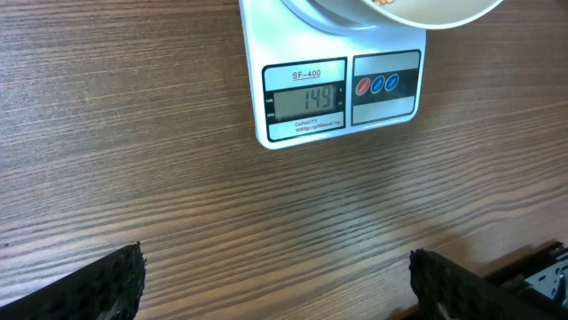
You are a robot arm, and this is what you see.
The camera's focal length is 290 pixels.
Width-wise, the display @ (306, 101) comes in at 19 mm.
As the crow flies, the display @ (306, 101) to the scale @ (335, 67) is 34 mm.
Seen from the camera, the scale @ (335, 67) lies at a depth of 213 mm.
